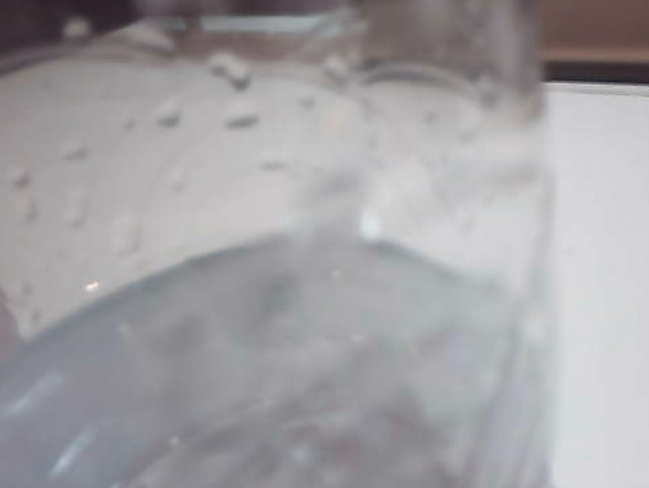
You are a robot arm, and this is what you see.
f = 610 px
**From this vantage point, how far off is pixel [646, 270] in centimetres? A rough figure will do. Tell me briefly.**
The range from the camera to pixel [646, 270] is 26 cm.

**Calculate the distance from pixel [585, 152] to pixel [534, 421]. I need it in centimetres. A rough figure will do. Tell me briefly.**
Measured point to point, pixel [585, 152] and pixel [534, 421] are 22 cm apart.

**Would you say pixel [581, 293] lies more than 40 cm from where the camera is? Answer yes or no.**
No.

